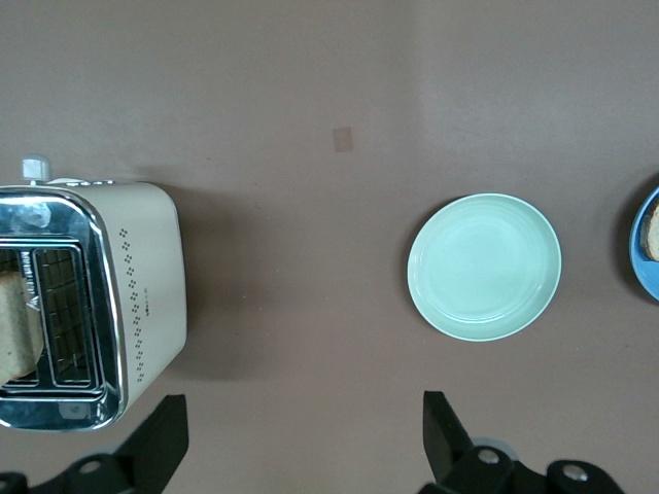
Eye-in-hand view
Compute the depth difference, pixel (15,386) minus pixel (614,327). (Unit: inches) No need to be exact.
-6 inches

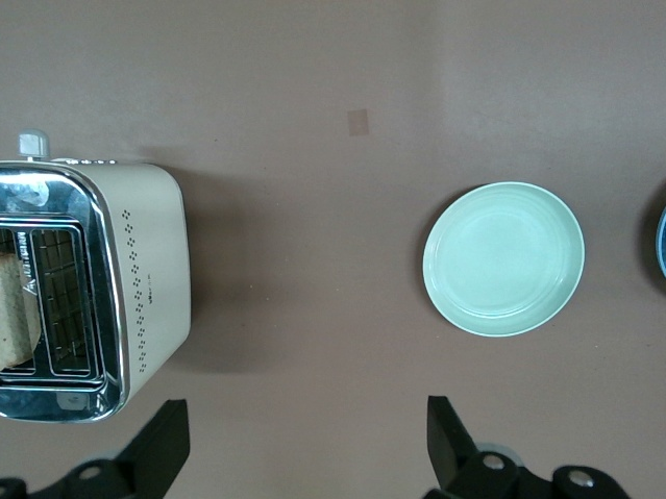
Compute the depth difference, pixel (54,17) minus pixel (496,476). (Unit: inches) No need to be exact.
15 inches

